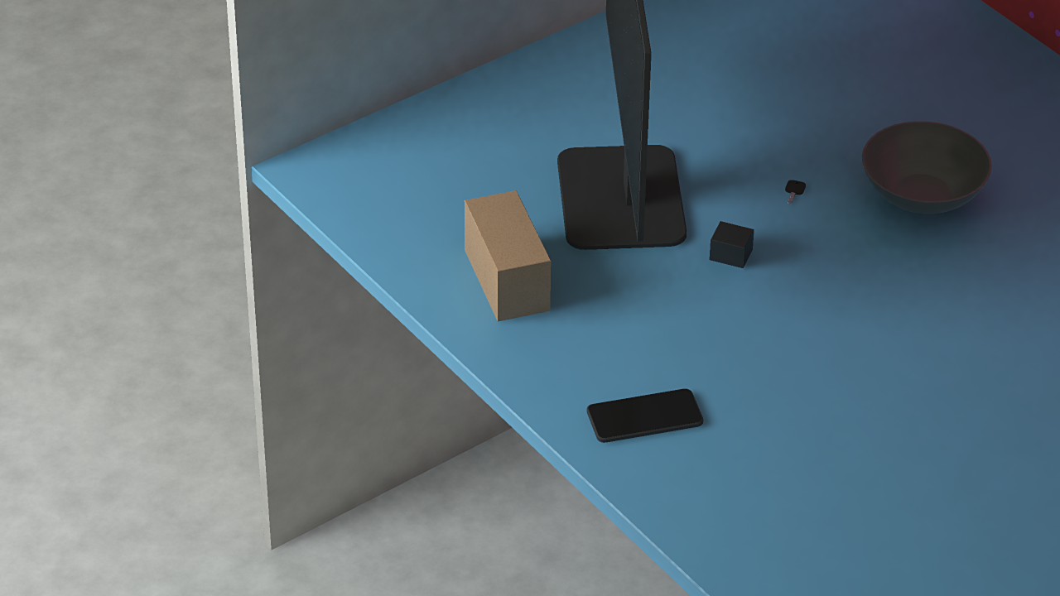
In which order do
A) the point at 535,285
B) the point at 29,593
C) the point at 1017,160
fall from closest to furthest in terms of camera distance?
the point at 535,285
the point at 1017,160
the point at 29,593

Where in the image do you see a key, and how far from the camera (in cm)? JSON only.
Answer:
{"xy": [794, 189], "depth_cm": 443.6}

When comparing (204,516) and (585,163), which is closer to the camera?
(585,163)

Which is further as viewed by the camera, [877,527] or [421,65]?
[421,65]

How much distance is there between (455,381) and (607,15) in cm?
81.2

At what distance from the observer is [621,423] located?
13.333 feet

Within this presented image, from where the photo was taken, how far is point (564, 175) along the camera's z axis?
4.443 meters

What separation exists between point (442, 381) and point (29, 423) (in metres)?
0.726

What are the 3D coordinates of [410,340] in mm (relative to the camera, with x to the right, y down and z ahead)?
(-189, 67, 4910)

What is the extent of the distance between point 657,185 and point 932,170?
0.399 meters

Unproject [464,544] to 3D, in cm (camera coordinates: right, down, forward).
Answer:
(-10.6, 39.7, 500.1)

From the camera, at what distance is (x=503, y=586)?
4932 millimetres

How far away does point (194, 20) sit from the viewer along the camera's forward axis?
19.860 ft

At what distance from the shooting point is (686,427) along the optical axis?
4065mm

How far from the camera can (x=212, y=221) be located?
220.43 inches

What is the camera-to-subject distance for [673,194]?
173.79 inches

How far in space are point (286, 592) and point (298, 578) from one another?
0.035 meters

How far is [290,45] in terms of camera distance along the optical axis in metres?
4.381

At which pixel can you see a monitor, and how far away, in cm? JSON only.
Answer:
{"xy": [616, 172], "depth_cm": 445.0}
